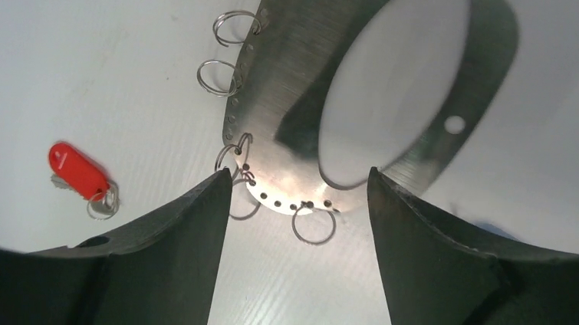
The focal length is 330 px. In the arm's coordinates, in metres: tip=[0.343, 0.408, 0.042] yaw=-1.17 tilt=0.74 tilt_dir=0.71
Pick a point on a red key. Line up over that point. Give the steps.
Red key: pixel (72, 167)
Going straight down, the gripper lands at: (313, 161)
Offset right in the image ≈ -0.159 m
Offset up in the image ≈ -0.013 m
Image right, in the arm's axes = (cos(yaw), sin(yaw)) = (cos(-1.17), sin(-1.17)) = (0.390, -0.921)
Image up, in the arm's axes = (-sin(yaw), cos(yaw)) = (0.921, 0.390)
Move = offset right × image right + offset up × image up = -0.159 × (0.390, -0.921) + (-0.013) × (0.921, 0.390) = (-0.074, 0.141) m
Goal = tip + move = (0.343, 0.408) + (-0.074, 0.141) = (0.269, 0.549) m
Length of the move = √((-0.074)² + 0.141²) = 0.159 m
Lined up to begin with (within 0.02 m)? 0.159 ≥ 0.02, so no
